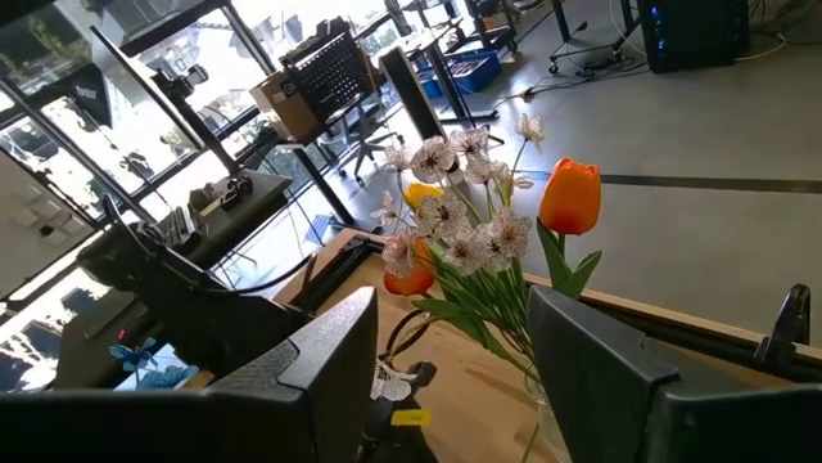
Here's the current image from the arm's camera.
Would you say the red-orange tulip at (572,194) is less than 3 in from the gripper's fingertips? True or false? false
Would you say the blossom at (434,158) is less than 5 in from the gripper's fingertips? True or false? false
